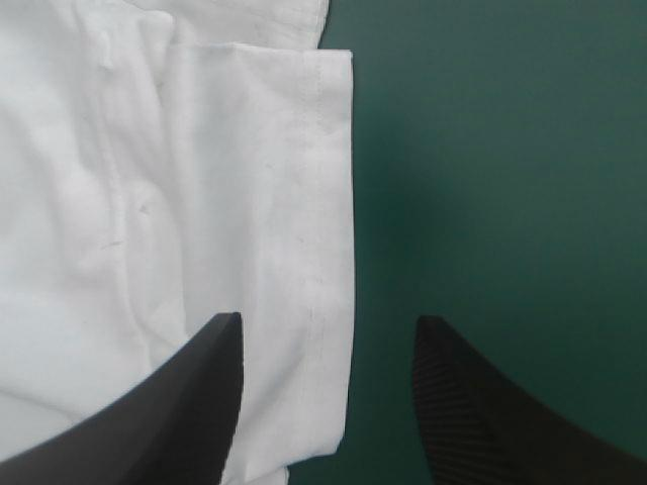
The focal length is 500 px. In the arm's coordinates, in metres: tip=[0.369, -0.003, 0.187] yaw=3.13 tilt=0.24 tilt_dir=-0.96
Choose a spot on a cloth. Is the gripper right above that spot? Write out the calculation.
Cloth: pixel (176, 159)
Going straight down, the gripper lands at: (359, 250)
Offset right in the picture ≈ -0.085 m
Offset up in the picture ≈ 0.040 m
Picture right, in the arm's axes = (cos(yaw), sin(yaw)) = (cos(3.13), sin(3.13)) = (-1.000, 0.012)
Picture up, in the arm's axes = (-sin(yaw), cos(yaw)) = (-0.012, -1.000)
Move = offset right · picture right + offset up · picture up = -0.085 · (-1.000, 0.012) + 0.040 · (-0.012, -1.000) = (0.085, -0.041) m
Target = tip + move = (0.369, -0.003) + (0.085, -0.041) = (0.454, -0.044) m
Length of the move = √(0.085² + (-0.041)²) = 0.094 m
Lined up (within 0.02 m)? 0.094 ≥ 0.02, so no
